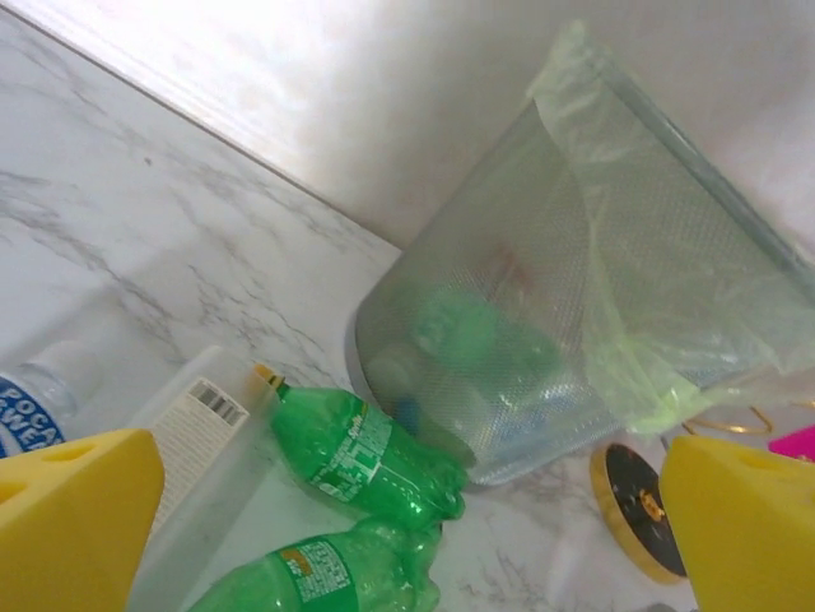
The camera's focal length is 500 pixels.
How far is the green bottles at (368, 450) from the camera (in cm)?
30.1
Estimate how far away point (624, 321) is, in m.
0.269
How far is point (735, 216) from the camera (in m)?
0.226
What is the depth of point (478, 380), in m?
0.334
